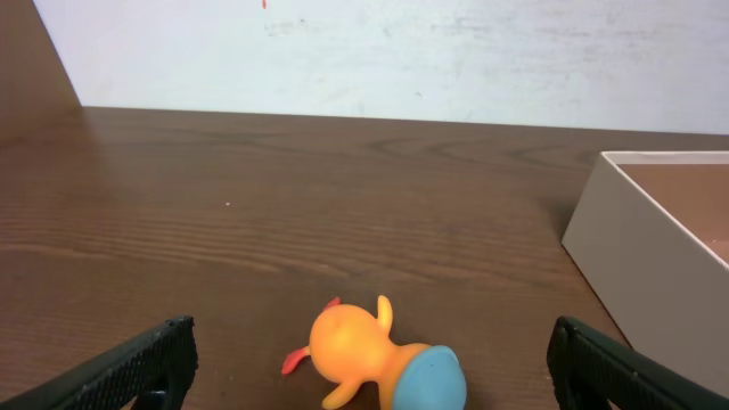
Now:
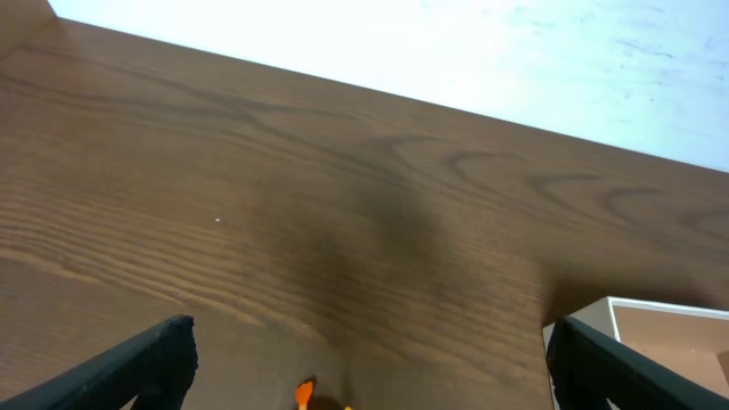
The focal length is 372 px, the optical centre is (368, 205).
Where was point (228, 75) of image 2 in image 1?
[229, 122]
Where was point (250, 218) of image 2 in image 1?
[258, 200]
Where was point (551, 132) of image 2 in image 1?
[517, 125]
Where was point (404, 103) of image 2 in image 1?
[385, 122]
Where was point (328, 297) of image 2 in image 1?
[343, 244]
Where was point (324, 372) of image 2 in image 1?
[350, 298]
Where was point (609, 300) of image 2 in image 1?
[605, 155]
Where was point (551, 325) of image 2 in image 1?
[569, 235]
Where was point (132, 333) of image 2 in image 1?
[143, 290]
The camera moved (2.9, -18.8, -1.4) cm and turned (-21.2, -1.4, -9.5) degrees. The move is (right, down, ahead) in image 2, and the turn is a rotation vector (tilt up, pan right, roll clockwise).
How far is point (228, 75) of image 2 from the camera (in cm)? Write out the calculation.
Match in image 1: (229, 122)
Lens distortion: small
With the camera's turn undone = (229, 122) rotated by (21.2, 1.4, 9.5) degrees = (246, -69)
Disparity in y = -69 - 75 = -144 px
Pixels from centre = -69 - 205 = -274 px
Depth = (focal length × move down - pixels from centre × move ahead) / disparity = (372 × (-18.8) - (-274) × (-1.4)) / (-144) = (-6993.6 - 383.6) / (-144) = -7377.2 / (-144) = 51.2 cm
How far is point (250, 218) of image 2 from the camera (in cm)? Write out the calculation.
Match in image 1: (258, 200)
Lens distortion: small
With the camera's turn undone = (258, 200) rotated by (21.2, 1.4, 9.5) degrees = (273, 36)
Disparity in y = 36 - 218 = -182 px
Pixels from centre = 36 - 205 = -169 px
Depth = (focal length × move down - pixels from centre × move ahead) / disparity = (372 × (-18.8) - (-169) × (-1.4)) / (-182) = (-6993.6 - 236.6) / (-182) = -7230.2 / (-182) = 39.7 cm
